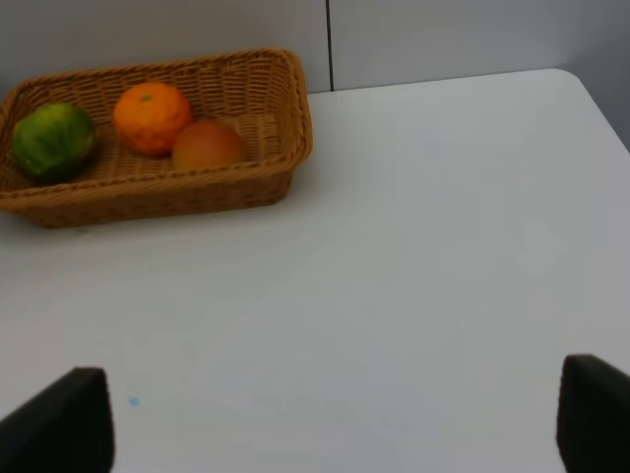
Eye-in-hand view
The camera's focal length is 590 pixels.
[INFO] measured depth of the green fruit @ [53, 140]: 0.532 m
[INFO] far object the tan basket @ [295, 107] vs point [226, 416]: the tan basket @ [295, 107]
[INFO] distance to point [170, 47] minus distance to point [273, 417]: 0.205 m
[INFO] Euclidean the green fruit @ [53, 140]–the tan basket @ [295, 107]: 0.218 m
